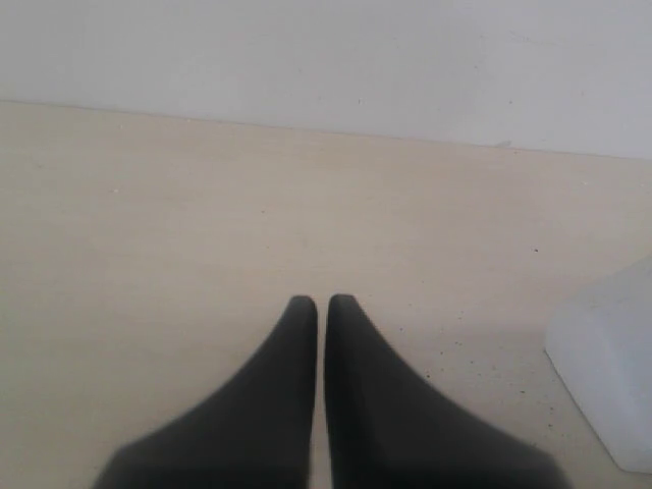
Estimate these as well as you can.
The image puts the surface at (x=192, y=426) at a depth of 63 mm.
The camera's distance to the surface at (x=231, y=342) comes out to 365 mm.
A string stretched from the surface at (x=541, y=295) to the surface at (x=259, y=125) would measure 422 mm.
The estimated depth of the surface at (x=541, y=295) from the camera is 455 mm.
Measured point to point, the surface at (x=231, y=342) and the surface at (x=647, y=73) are 669 mm apart.
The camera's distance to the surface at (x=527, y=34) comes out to 654 mm.
